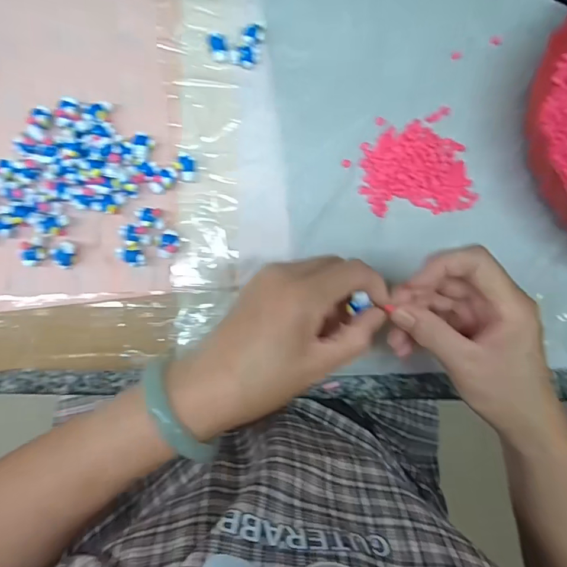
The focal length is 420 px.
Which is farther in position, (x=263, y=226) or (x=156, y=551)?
(x=263, y=226)

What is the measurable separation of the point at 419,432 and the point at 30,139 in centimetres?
44.8

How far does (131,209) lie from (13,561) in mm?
228

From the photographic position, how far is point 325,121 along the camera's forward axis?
0.343 meters

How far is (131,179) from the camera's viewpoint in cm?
30.6

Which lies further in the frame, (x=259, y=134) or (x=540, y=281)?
(x=540, y=281)

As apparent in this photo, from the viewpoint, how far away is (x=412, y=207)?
0.352 metres

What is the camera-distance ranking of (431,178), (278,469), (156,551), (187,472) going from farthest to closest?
(431,178) → (187,472) → (278,469) → (156,551)

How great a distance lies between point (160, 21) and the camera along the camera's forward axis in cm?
32.5

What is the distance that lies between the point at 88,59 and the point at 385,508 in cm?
37.6

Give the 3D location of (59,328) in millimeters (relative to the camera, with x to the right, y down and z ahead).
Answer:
(-165, 33, 311)

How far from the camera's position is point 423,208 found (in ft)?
1.164

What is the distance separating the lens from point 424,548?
0.784 ft

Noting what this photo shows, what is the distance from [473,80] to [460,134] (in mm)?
50

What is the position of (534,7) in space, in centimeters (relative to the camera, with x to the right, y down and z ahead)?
(22.3, -24.5, 37.5)

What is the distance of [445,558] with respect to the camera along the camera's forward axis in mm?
234

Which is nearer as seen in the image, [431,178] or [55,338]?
[55,338]

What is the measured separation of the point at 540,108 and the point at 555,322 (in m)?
0.189

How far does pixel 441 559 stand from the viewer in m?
0.233

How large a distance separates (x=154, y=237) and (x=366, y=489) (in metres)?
0.228

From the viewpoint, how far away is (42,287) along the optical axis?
12.24 inches

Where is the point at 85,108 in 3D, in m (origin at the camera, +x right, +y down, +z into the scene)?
(-0.143, -0.127, 0.306)

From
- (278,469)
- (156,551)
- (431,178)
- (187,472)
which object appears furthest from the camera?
(431,178)
